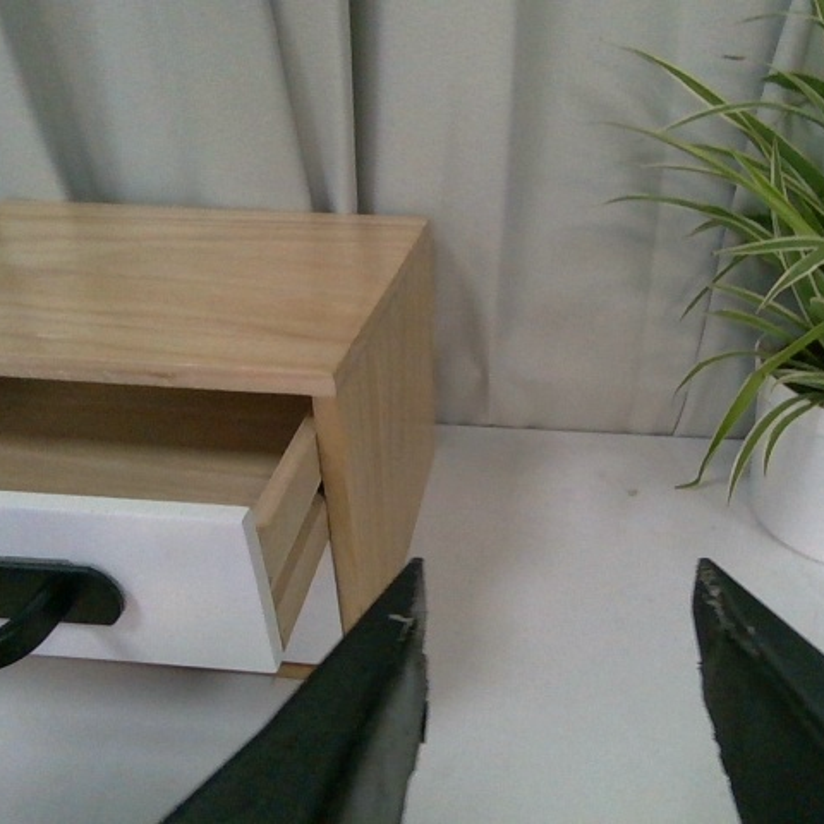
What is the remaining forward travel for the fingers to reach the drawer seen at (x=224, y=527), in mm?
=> 106mm
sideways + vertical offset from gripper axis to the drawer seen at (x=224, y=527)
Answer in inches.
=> left by 3.9in and down by 3.1in
